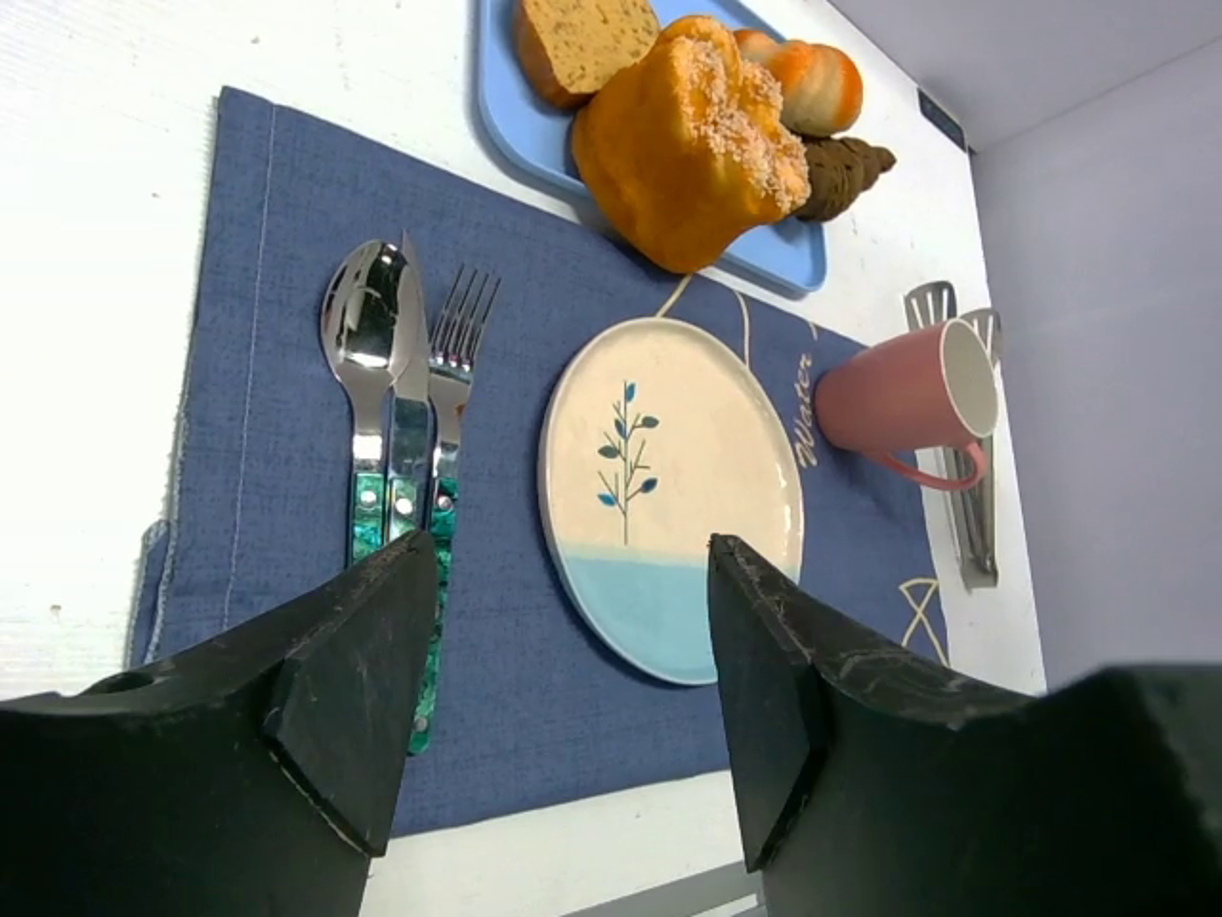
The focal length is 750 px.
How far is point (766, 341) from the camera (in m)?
0.518
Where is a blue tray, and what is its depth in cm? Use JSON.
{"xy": [783, 256], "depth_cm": 55.5}
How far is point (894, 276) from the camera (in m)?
0.677
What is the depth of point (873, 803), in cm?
6.2
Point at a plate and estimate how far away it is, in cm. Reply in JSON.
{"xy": [663, 444], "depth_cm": 42.7}
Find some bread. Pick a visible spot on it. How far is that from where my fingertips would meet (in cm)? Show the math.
Where the fingertips would meet: at (569, 550), depth ~ 14.9 cm
Bread: at (684, 153), depth ~ 37.8 cm
Forward = object depth - fingertip depth = 37.8 - 14.9 = 22.9 cm
Right of the fingertips ~ 5.0 cm
Down from the fingertips ~ -17.5 cm
Distance = sqrt(forward**2 + right**2 + down**2) = sqrt(22.9**2 + 5.0**2 + (-17.5)**2) = 29.3 cm
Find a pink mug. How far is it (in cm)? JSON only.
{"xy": [919, 390], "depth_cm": 48.1}
